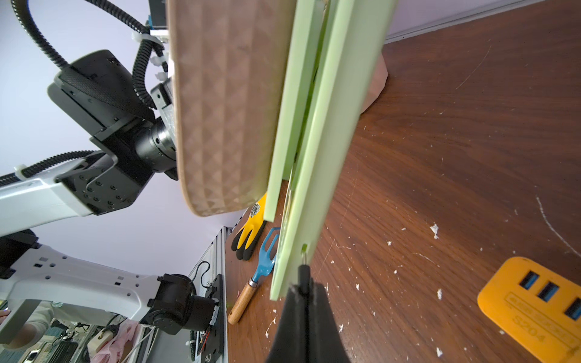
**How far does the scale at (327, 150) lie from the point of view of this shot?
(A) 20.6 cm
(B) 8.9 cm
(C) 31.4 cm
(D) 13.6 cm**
B

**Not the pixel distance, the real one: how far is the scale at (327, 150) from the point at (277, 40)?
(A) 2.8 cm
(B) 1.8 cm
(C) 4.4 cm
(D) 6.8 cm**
C

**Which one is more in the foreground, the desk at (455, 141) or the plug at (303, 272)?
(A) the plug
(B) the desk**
A

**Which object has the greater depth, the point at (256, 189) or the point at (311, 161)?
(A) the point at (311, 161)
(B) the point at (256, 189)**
B

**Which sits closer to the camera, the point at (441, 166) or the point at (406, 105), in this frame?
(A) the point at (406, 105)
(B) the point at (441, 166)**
B

